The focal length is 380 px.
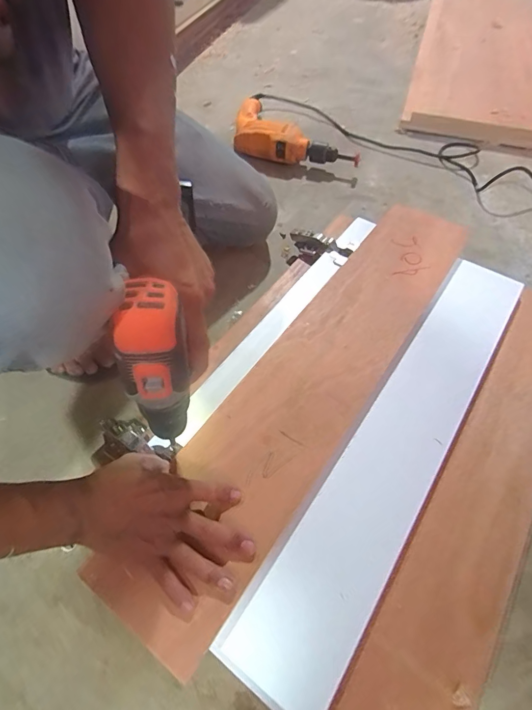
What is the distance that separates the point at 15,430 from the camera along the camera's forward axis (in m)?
0.49

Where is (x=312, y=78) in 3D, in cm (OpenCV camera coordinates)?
(14.1, -83.9, 116.9)

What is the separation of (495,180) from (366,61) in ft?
2.23

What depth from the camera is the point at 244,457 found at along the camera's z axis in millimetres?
422

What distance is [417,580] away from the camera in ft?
1.28

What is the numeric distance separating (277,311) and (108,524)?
36.5 centimetres

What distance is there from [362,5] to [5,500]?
2034 millimetres

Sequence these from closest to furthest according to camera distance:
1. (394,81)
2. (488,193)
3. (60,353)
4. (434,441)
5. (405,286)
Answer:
1. (60,353)
2. (434,441)
3. (405,286)
4. (488,193)
5. (394,81)

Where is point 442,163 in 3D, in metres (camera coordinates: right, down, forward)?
(0.395, -0.428, 0.861)

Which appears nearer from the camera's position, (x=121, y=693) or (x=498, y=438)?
(x=121, y=693)

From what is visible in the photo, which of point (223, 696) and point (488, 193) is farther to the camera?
point (488, 193)

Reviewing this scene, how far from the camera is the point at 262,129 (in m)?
0.81

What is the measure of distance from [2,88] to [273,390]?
0.36 meters

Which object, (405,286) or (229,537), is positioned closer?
(229,537)

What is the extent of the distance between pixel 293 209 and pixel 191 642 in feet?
2.30

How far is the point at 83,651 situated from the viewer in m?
0.37

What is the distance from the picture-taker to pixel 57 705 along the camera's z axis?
1.145ft

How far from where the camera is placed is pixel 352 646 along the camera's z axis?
0.35 meters

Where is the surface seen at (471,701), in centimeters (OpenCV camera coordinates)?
(18.0, 30.3, 33.6)

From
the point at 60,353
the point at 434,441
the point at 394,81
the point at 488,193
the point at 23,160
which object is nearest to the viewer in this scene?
the point at 23,160

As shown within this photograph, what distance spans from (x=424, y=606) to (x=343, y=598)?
81 millimetres

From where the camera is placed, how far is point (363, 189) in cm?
80.1

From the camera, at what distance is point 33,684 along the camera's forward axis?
1.167 ft
